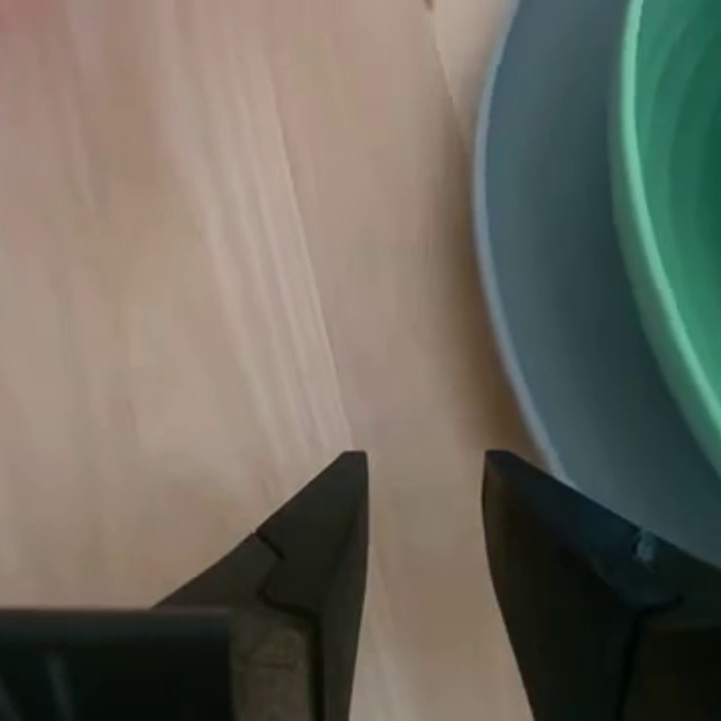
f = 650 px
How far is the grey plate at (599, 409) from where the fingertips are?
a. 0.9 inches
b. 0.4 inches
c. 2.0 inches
c. 2.0 inches
